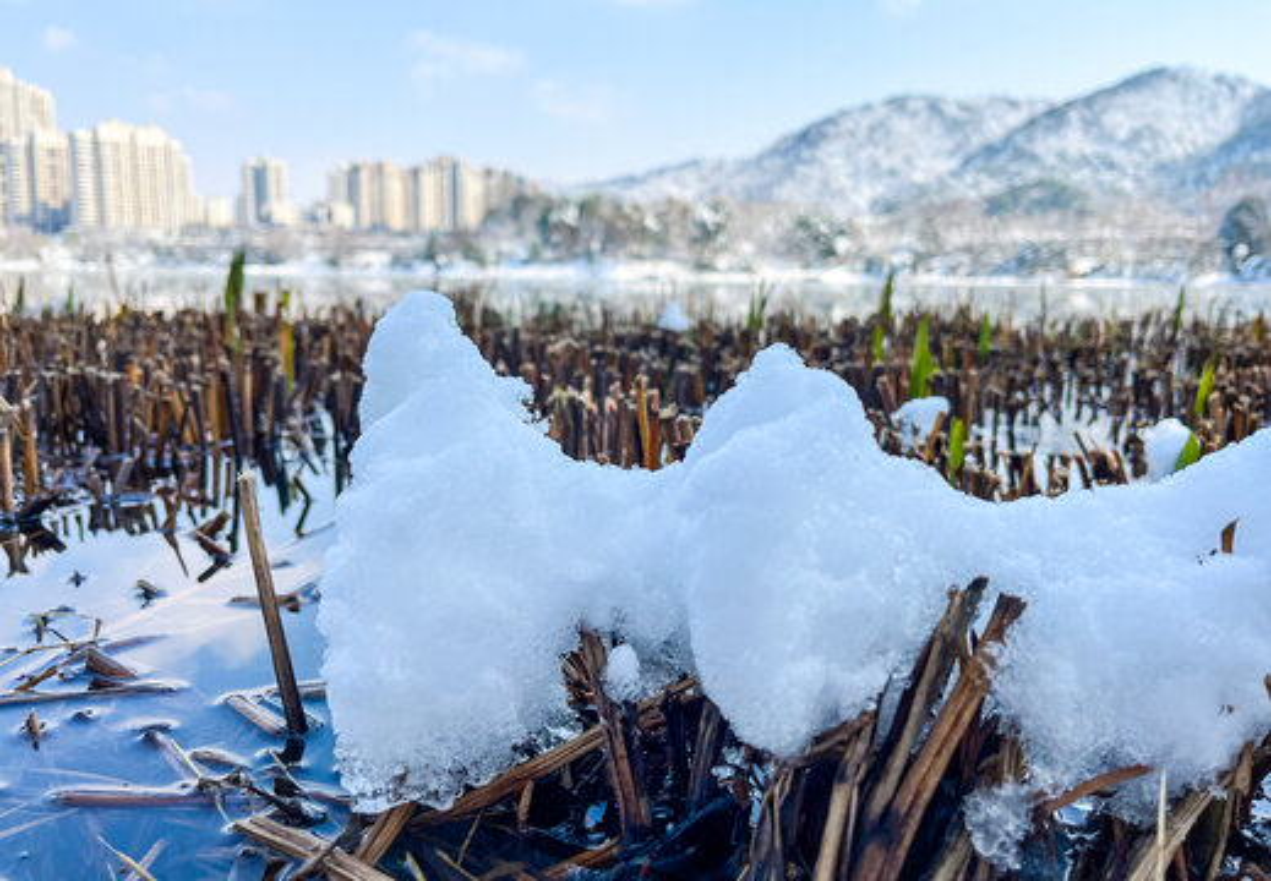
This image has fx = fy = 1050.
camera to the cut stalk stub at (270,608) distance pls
Approx. 61.5 centimetres.
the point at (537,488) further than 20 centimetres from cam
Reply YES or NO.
YES.
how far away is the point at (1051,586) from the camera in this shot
Approx. 45.8 centimetres.
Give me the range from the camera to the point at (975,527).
Approx. 47.7 centimetres.
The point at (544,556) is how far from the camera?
Approx. 49.8 centimetres.
